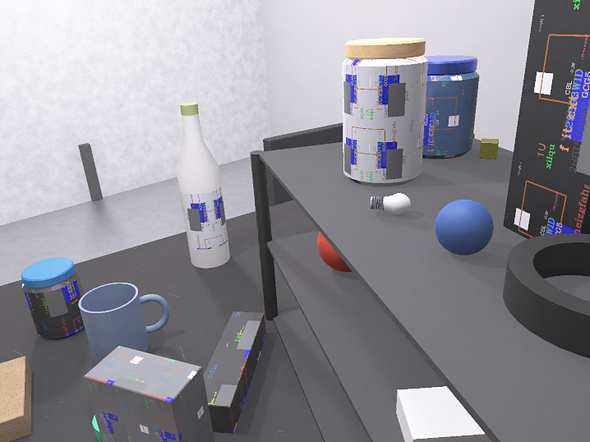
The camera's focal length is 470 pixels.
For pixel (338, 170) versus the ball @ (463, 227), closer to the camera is the ball @ (463, 227).
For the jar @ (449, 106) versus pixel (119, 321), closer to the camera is the jar @ (449, 106).
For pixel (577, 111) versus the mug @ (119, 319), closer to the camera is pixel (577, 111).
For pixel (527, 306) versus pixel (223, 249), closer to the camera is pixel (527, 306).
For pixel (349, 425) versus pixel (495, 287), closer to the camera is pixel (495, 287).
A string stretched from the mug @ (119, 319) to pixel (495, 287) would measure 19.6 in.
